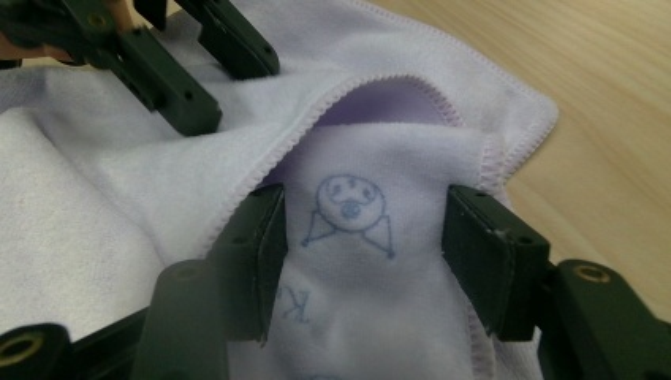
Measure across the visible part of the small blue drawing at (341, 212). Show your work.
Physical size ≈ 2.0 cm
Endpoints: (316, 209), (389, 218)
Apparent size = √((389 - 316)² + (218 - 209)²) = 74 px
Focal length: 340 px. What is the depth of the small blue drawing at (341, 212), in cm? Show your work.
Depth = focal length × physical size / apparent size = 340 × 2.0 / 74 = 9.2 cm
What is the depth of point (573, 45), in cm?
16.2
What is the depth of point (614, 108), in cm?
14.1
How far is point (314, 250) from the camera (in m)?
0.096
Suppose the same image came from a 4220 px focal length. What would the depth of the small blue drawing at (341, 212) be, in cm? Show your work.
Depth = focal length × physical size / apparent size = 4220 × 2.0 / 74 = 114.1 cm
